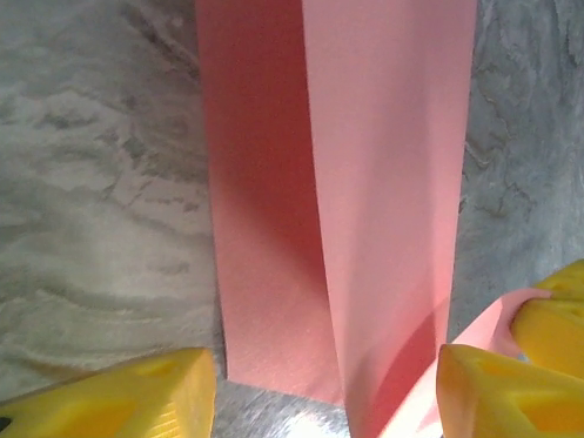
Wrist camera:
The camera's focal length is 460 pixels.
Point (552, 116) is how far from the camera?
227 millimeters
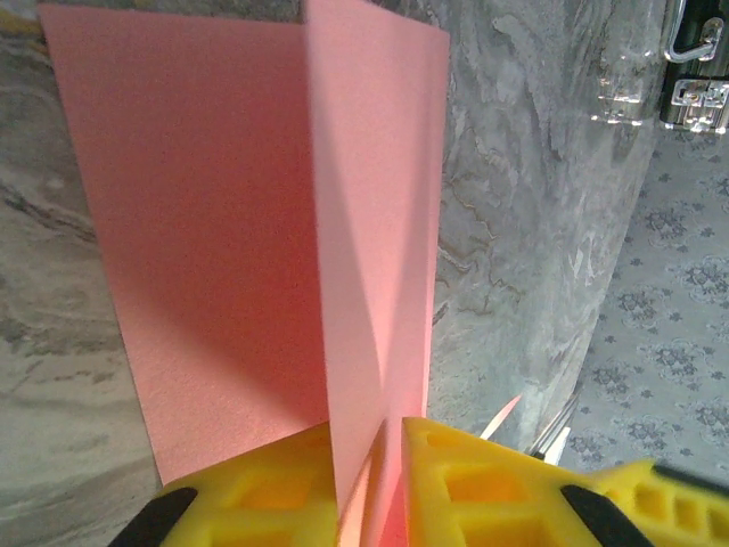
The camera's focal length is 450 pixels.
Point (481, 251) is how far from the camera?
188 millimeters
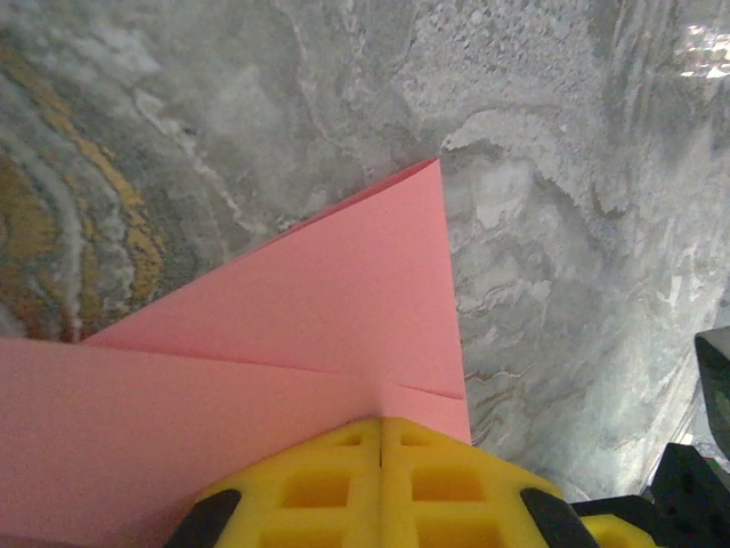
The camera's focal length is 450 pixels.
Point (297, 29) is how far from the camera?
59 millimeters
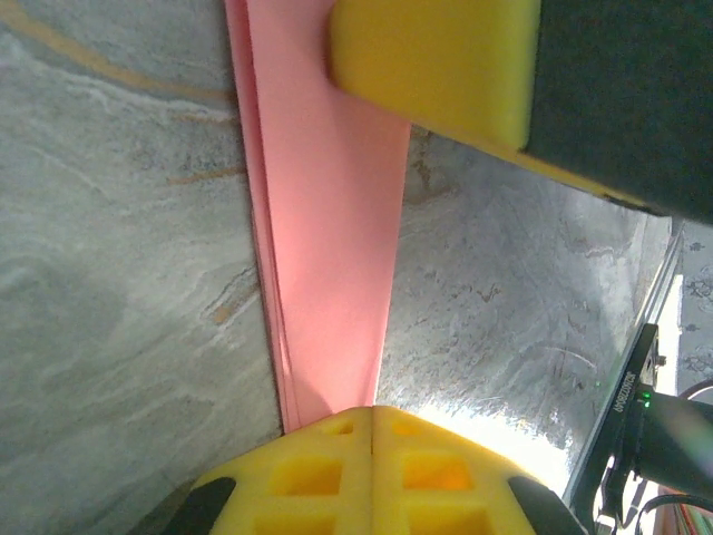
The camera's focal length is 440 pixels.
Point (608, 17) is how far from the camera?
54 millimeters
